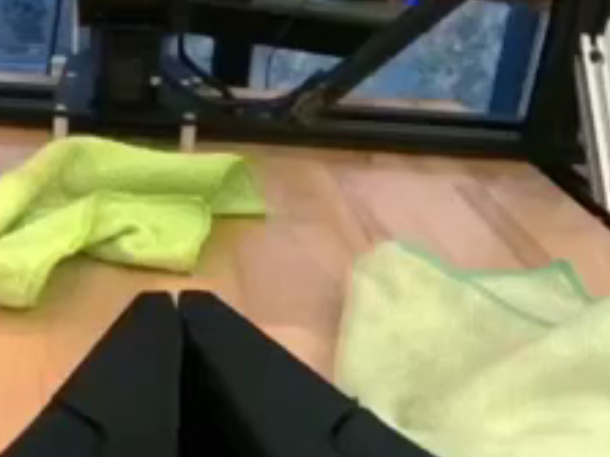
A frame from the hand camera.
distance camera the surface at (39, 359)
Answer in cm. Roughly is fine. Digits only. 41
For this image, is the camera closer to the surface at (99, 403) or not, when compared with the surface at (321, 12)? yep
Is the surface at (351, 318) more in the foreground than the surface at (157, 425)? nope
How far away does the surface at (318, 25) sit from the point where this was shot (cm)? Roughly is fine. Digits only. 113
